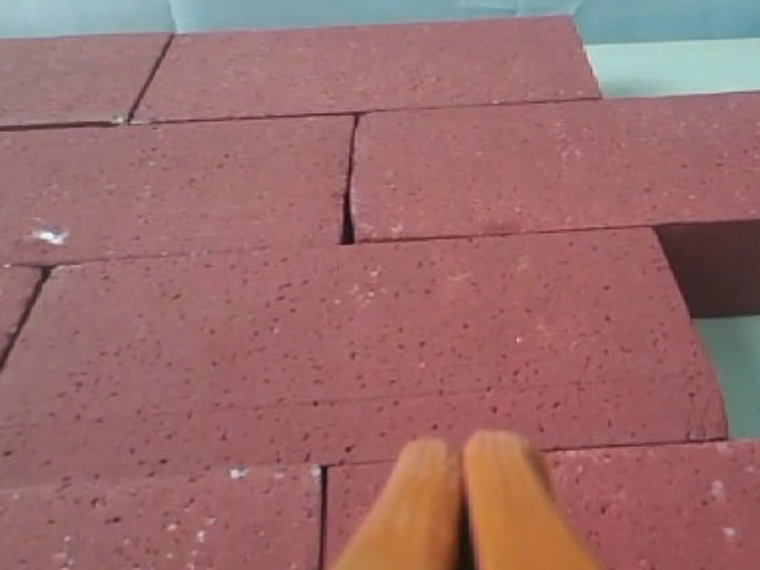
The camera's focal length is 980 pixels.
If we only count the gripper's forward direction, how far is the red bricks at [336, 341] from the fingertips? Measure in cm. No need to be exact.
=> About 21 cm.
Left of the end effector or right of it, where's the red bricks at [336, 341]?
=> Left.
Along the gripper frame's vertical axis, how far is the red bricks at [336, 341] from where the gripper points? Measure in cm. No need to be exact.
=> Down: 8 cm.
